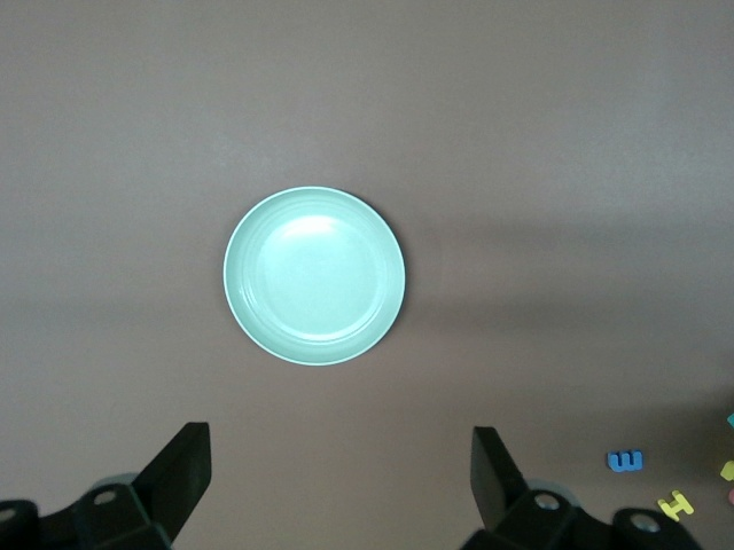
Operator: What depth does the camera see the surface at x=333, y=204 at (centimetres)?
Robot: 48.4 centimetres
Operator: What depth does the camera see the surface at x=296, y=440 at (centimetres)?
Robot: 55.1 centimetres
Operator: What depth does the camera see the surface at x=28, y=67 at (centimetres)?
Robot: 48.0 centimetres
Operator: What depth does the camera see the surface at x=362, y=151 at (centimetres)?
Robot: 48.5 centimetres
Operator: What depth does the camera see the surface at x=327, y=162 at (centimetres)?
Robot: 48.8 centimetres
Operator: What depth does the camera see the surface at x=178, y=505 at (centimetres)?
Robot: 12.6 centimetres
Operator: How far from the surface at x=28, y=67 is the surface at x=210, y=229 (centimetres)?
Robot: 25.9 centimetres
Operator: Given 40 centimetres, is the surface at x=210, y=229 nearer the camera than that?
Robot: no
